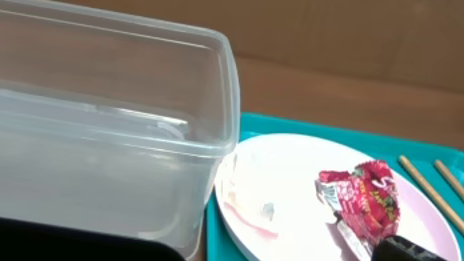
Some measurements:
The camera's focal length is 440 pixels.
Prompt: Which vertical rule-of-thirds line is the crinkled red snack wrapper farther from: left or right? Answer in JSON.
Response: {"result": "left"}

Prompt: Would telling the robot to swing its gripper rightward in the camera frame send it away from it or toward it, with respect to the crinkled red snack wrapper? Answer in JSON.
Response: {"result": "toward it"}

